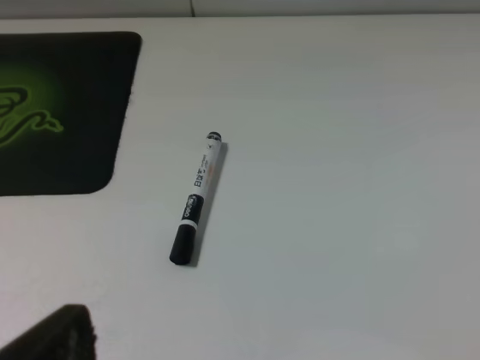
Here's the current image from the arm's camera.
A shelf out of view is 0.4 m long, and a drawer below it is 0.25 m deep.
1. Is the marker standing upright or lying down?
Lying down
2. How far from the tips of my gripper is the pen at (195, 197)?
333 mm
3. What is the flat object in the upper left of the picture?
It is a black mouse pad with a green logo.
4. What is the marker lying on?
A white tabletop
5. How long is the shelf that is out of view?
The shelf is 0.4 m long.
